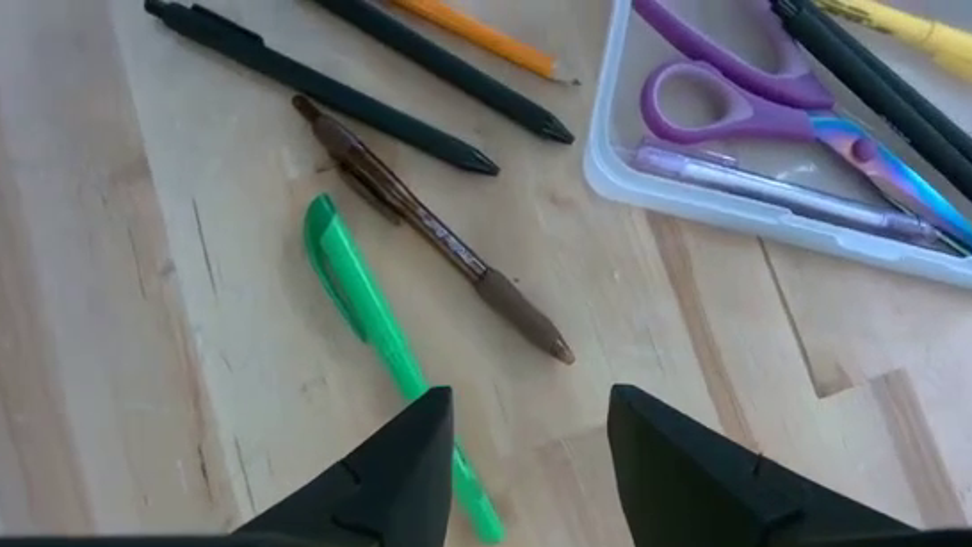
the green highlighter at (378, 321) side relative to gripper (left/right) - left
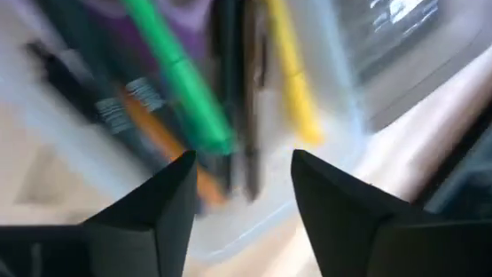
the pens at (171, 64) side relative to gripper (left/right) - left
